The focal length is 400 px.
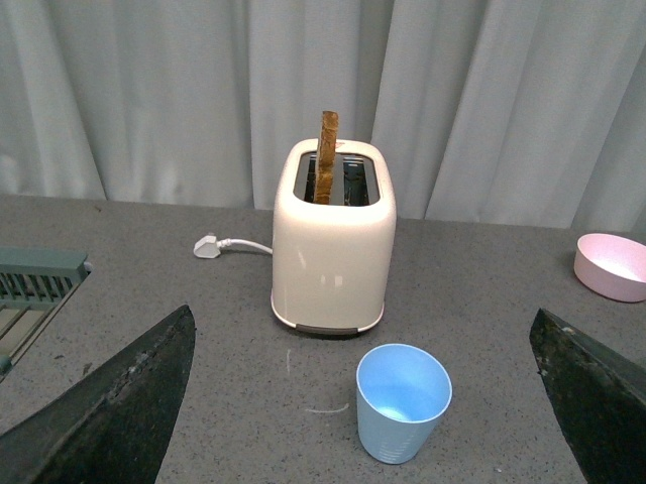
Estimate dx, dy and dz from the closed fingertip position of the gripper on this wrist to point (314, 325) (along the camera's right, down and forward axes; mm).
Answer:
(-19, 67, 344)

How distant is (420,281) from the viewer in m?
0.564

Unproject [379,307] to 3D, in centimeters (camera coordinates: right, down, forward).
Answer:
(6.4, 6.7, 45.5)

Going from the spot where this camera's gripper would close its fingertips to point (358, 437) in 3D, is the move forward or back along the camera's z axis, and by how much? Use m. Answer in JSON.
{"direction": "forward", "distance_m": 0.266}

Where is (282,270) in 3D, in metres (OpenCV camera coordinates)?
(-0.043, 0.024, 0.425)

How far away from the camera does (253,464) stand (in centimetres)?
33.9

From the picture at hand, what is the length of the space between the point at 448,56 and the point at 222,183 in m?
0.405

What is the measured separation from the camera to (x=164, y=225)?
0.653 metres

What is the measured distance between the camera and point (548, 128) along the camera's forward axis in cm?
61.1

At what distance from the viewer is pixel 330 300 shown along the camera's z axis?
428 millimetres

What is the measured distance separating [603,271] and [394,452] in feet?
1.351

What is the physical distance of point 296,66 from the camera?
0.575m

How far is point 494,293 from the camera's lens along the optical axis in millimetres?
552

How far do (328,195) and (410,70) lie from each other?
0.920 feet

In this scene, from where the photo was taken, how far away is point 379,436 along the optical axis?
0.320 meters

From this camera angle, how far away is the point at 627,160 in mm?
649

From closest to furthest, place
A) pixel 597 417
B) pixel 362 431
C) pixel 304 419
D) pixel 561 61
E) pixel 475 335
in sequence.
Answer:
pixel 597 417
pixel 362 431
pixel 304 419
pixel 475 335
pixel 561 61

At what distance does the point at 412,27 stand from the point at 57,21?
494 mm

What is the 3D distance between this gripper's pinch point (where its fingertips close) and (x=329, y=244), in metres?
0.293

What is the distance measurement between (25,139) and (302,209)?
1.843ft

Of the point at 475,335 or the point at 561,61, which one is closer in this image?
the point at 475,335

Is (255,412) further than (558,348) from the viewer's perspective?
Yes

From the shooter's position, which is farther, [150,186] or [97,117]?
[150,186]

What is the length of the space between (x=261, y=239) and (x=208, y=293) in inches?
5.69

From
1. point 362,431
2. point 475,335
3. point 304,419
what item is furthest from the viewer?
point 475,335

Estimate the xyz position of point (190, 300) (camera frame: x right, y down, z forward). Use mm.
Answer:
(-166, 67, 504)

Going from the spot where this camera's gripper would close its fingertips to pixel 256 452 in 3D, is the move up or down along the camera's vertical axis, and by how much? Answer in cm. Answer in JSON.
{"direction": "down", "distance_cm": 16.0}
